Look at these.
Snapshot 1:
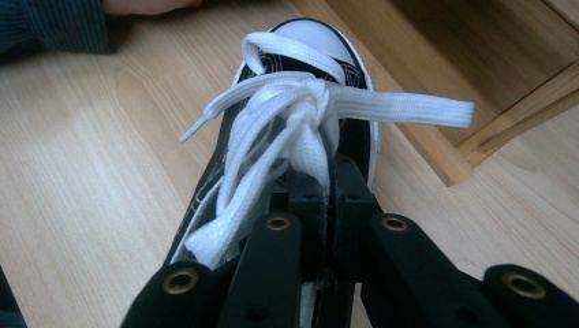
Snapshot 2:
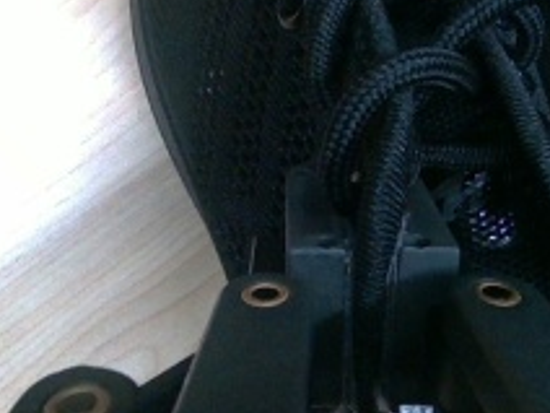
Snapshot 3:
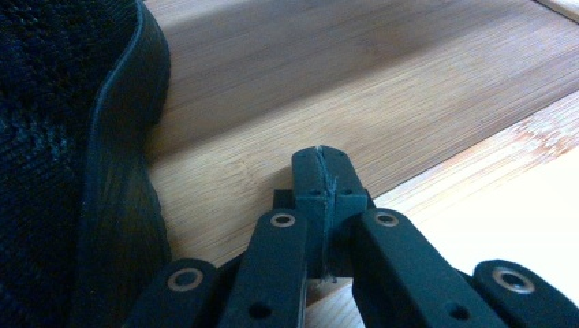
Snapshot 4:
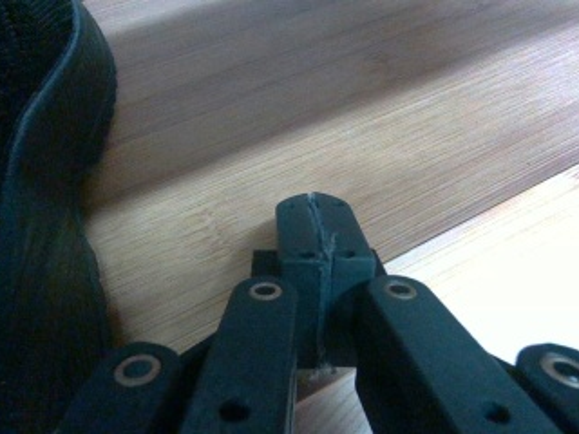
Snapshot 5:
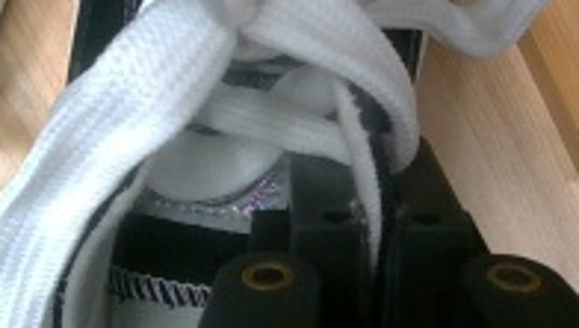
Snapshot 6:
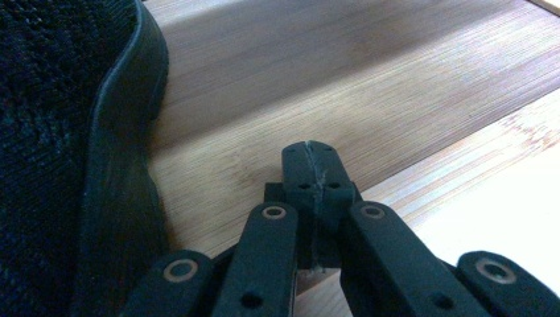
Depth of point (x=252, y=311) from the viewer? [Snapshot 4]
2.6 inches
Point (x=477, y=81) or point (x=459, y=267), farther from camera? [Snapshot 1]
point (x=477, y=81)
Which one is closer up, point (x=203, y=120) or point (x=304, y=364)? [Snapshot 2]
point (x=304, y=364)
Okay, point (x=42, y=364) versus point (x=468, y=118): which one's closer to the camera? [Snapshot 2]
point (x=468, y=118)
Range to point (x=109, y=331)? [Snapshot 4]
4.1 inches
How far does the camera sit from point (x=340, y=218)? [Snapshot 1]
3.1 inches
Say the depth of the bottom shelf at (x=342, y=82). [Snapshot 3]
5.7 inches
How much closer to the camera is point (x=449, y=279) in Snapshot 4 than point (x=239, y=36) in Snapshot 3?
2.3 inches
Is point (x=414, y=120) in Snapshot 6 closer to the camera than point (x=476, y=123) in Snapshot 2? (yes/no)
no
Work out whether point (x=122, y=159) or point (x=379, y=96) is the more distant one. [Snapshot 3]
point (x=379, y=96)
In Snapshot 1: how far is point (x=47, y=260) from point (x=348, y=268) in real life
8.3 inches
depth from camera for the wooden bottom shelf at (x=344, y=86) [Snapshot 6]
5.7 inches
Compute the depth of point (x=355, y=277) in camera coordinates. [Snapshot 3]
3.0 inches
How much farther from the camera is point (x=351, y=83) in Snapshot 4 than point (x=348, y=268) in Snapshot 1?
2.9 inches
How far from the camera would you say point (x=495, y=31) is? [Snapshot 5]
4.6 inches
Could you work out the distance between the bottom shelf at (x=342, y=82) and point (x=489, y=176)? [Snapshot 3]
3.0 inches
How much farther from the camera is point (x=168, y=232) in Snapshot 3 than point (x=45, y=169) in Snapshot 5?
1.0 inches
